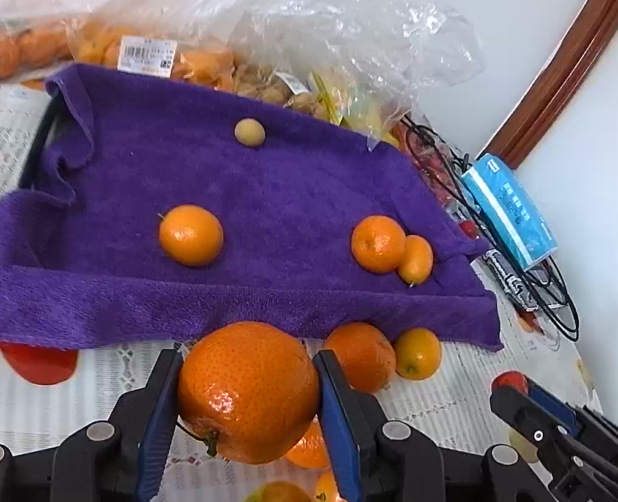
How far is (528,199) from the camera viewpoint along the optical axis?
0.454 meters

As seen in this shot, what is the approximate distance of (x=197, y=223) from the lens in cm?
18.6

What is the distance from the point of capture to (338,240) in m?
0.288

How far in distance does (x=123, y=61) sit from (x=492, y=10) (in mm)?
552

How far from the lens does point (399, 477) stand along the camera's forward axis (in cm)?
6.4

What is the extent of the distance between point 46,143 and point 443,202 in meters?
0.410

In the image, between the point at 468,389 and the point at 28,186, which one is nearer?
the point at 28,186

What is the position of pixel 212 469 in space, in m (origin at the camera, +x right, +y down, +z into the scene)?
(-0.039, 0.094, 0.138)

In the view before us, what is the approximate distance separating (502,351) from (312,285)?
220mm

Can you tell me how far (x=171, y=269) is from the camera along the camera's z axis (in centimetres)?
19.1

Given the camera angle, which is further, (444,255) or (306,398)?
(444,255)

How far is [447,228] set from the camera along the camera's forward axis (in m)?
0.334

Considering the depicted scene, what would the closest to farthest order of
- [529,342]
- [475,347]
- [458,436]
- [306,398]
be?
[306,398], [458,436], [475,347], [529,342]

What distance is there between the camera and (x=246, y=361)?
94 millimetres

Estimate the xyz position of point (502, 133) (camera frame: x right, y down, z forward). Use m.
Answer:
(0.400, -0.236, 0.665)

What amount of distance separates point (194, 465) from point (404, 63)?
290mm

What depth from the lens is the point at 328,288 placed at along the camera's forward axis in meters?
0.245

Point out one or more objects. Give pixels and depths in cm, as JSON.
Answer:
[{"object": "kumquat", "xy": [416, 258], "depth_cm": 28.2}, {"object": "small tan fruit", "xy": [251, 131], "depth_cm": 30.3}, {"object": "large mandarin", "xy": [248, 402], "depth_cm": 8.9}, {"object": "purple towel", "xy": [254, 182], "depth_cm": 28.2}]
